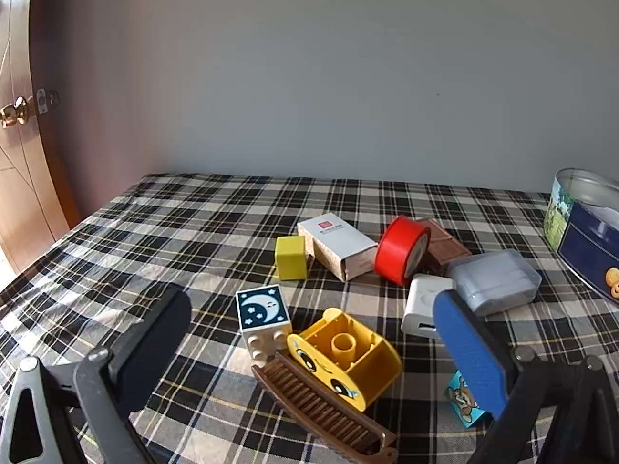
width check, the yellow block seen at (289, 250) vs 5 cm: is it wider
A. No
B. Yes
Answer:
A
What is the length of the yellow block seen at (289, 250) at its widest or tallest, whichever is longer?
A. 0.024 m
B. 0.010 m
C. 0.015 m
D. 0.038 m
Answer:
D
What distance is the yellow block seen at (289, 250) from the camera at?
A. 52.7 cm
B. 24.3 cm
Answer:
B
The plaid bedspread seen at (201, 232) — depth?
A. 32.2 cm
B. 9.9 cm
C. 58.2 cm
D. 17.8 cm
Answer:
A
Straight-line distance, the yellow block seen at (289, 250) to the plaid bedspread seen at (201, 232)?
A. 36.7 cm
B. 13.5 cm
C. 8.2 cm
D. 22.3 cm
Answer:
B
